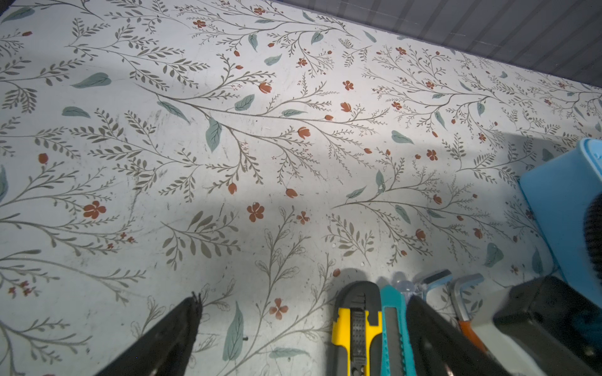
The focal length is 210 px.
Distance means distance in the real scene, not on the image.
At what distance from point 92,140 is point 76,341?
152 millimetres

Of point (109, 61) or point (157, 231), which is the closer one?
point (157, 231)

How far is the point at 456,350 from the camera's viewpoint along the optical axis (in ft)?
0.215

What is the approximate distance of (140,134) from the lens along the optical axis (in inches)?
8.08

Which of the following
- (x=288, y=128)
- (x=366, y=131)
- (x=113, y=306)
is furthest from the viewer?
(x=366, y=131)

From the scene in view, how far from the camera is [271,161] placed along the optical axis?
0.736 feet

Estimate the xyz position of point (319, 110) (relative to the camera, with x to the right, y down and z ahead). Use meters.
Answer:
(0.023, -0.091, 0.267)

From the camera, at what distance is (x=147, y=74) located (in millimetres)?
234

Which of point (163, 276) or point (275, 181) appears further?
point (275, 181)

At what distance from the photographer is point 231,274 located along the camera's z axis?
0.175m

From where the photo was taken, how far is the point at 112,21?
0.825 ft

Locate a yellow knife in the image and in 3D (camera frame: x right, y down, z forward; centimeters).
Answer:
(356, 328), at (4.3, 10.2, 16.4)

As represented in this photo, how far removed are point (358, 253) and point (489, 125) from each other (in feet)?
1.011

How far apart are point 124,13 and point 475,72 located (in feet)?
1.793

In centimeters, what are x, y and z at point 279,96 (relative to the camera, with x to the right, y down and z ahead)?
(-2.7, -10.6, 26.2)

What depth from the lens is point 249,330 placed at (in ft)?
0.534

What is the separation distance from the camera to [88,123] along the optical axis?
0.651ft

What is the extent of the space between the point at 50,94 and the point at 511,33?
715 millimetres
